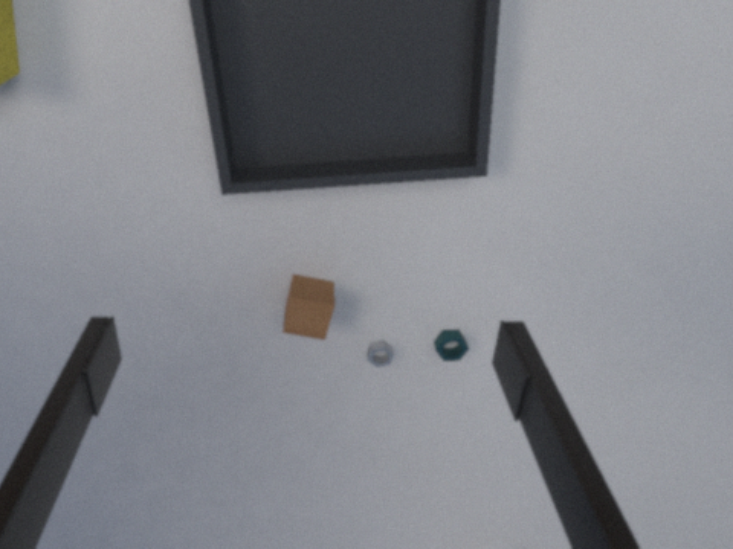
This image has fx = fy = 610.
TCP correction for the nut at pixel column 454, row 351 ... right 0.10 m, down 0.18 m
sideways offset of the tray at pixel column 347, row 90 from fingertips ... right 0.02 m
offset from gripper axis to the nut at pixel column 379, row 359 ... right 0.05 m, down 0.19 m
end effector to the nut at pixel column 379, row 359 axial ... 0.23 m
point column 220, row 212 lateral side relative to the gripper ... left
